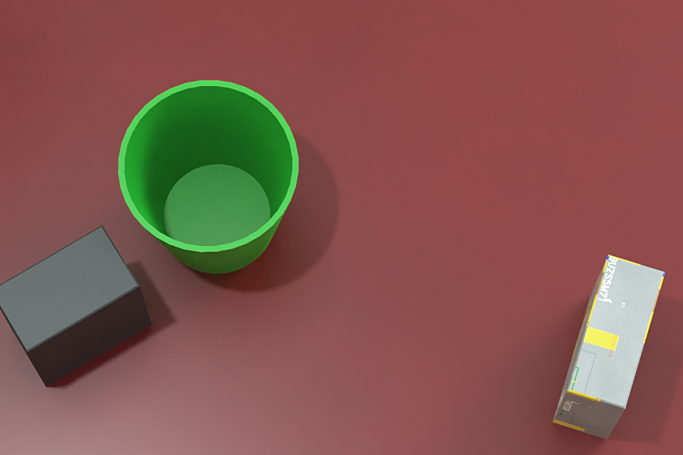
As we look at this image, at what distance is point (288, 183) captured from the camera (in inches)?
45.73

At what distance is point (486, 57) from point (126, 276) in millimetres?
248

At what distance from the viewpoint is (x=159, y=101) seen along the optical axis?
116.3cm

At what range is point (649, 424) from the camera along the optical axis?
121.2 centimetres

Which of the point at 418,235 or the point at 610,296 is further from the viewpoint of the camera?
the point at 418,235

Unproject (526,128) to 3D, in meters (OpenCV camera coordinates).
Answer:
(0.099, -0.053, 1.256)

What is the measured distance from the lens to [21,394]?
3.987 ft

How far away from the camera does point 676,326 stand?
1.23 m

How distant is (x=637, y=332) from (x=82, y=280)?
27.3cm

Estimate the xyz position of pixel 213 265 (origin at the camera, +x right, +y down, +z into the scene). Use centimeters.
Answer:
(-6.6, 2.0, 119.8)

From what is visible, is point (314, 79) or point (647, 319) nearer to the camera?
point (647, 319)

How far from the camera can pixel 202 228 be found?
1236 mm

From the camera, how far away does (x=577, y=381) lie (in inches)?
44.69

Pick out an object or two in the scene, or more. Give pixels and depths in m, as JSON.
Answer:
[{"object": "box", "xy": [609, 347], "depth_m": 1.140}]

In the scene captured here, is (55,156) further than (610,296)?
Yes

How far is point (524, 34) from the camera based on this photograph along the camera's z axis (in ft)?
4.17

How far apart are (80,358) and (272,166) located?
5.54 inches

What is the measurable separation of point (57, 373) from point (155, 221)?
9.3cm
